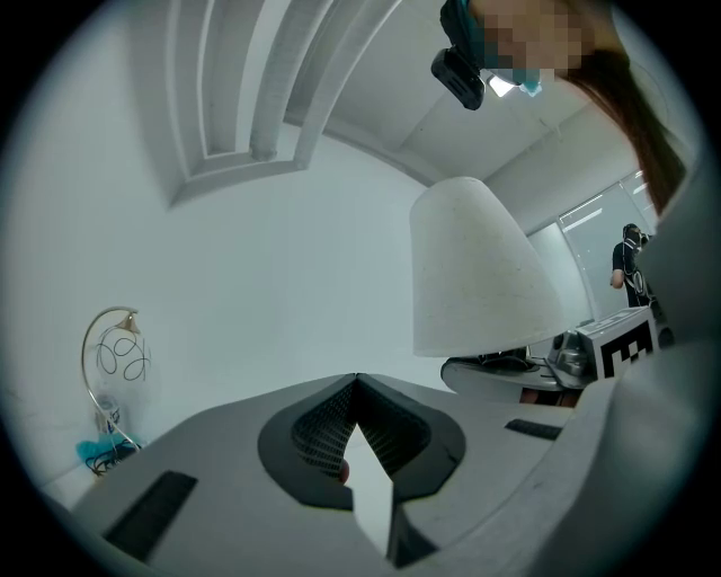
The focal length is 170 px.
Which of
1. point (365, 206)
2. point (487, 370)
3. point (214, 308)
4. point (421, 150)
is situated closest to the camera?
point (487, 370)

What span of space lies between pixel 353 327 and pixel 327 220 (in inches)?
19.03

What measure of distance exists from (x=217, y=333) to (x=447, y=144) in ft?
10.057

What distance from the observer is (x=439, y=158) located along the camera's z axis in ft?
6.684

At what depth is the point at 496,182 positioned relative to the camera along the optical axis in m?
2.181

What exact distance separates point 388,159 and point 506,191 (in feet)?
6.944

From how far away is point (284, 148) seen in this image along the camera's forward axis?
0.750 m

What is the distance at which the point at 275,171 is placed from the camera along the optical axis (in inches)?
26.61

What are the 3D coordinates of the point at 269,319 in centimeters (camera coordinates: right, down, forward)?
(-29.3, 9.5, 49.6)

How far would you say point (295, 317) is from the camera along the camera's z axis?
539 mm

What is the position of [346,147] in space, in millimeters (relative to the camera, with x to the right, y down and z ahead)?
(-117, -1049, 1032)

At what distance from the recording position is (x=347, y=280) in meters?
0.684

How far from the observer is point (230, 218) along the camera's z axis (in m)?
0.519

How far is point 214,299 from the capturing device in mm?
426

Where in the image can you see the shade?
(479, 277)

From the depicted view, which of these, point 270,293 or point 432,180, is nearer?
point 270,293

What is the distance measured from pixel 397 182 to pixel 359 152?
1.200 ft

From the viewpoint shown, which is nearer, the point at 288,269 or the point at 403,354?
the point at 288,269
